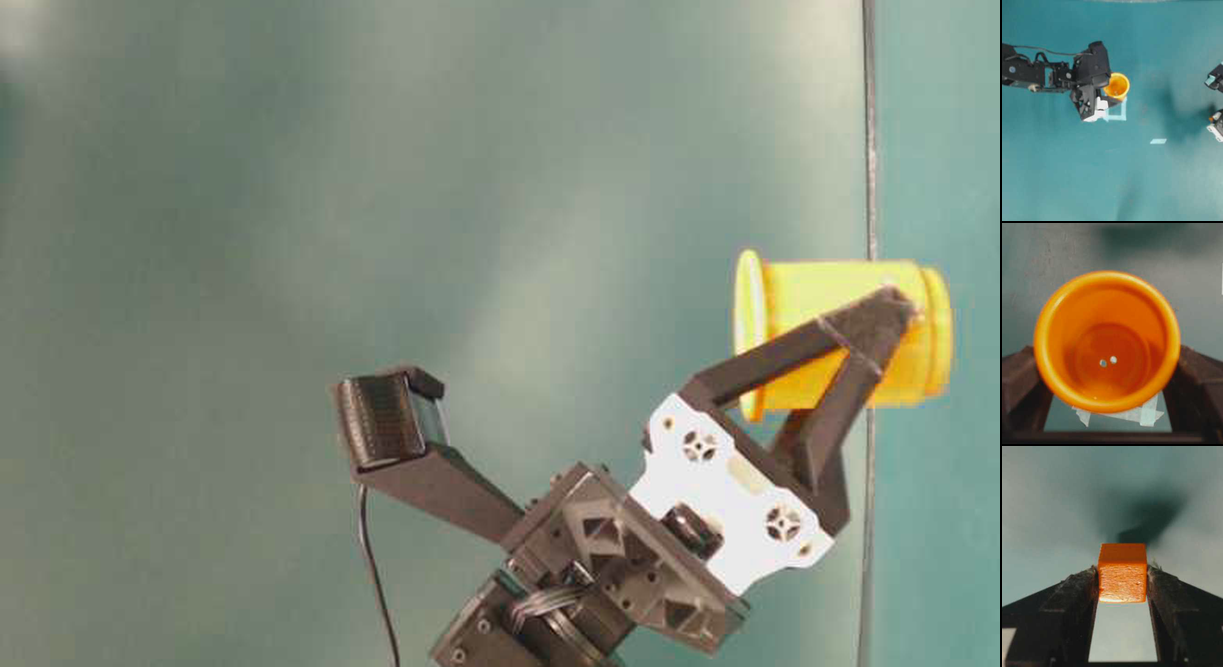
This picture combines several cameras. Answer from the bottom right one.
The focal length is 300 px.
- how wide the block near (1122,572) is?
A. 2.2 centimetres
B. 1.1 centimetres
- A
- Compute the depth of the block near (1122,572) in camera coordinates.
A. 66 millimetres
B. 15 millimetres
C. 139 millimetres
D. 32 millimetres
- C
